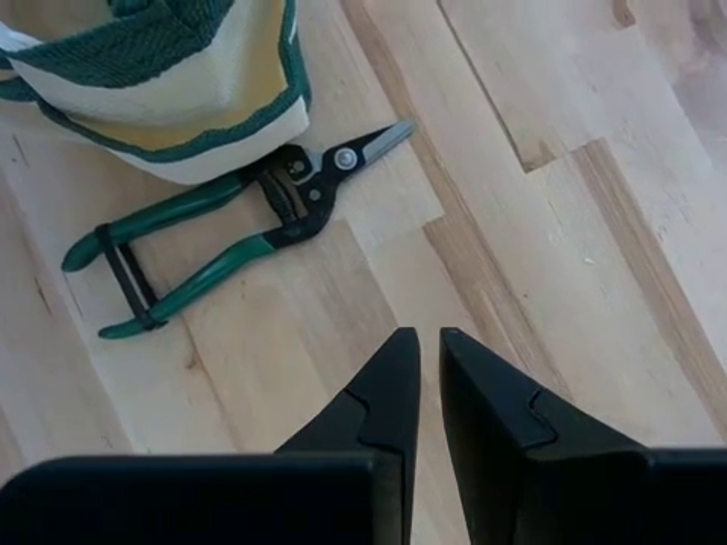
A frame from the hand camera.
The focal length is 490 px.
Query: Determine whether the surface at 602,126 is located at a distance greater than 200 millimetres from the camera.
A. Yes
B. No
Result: A. Yes
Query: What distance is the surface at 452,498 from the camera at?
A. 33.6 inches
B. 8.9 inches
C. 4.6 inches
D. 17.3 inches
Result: B. 8.9 inches
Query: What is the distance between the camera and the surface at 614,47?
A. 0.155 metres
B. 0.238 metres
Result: B. 0.238 metres
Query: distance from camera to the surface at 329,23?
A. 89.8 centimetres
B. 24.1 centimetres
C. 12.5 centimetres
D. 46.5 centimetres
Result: B. 24.1 centimetres
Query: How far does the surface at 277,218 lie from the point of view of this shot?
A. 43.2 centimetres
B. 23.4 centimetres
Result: B. 23.4 centimetres
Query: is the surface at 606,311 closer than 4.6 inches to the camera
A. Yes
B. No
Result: B. No
